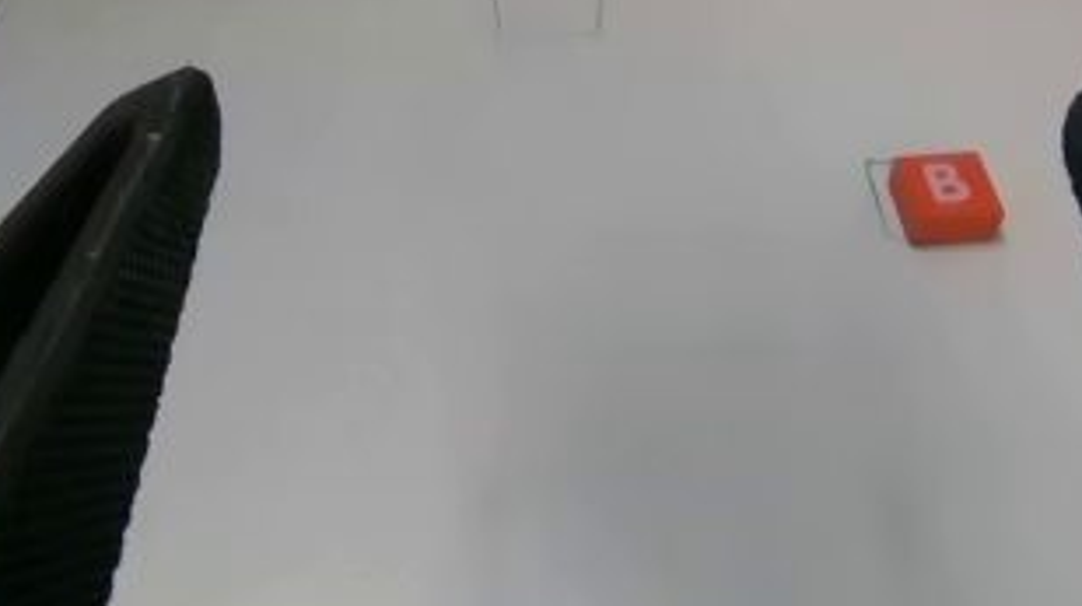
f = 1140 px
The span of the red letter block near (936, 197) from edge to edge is 3.4 cm.
